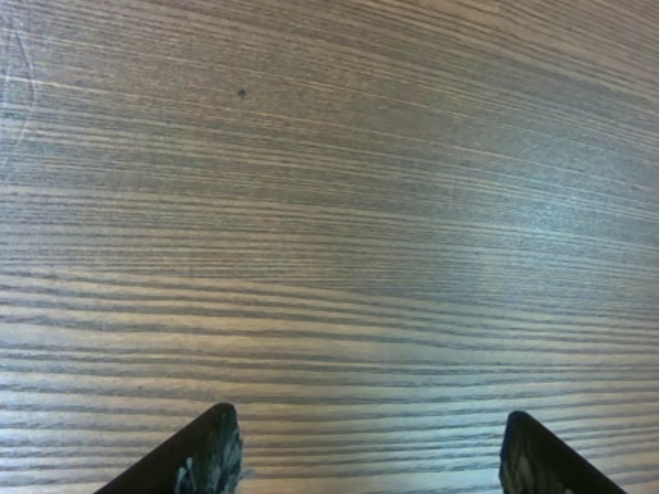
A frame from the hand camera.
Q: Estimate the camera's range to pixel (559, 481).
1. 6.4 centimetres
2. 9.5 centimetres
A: 1. 6.4 centimetres
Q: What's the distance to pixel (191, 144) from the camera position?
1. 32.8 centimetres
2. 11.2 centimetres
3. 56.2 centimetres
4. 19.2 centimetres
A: 4. 19.2 centimetres
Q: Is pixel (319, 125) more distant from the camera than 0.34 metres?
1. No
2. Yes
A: 1. No
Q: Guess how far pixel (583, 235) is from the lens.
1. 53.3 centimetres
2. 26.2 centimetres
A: 2. 26.2 centimetres
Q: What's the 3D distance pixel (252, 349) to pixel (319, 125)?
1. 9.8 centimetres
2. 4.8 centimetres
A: 1. 9.8 centimetres
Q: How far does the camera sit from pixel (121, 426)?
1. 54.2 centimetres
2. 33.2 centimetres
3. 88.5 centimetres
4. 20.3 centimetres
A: 4. 20.3 centimetres
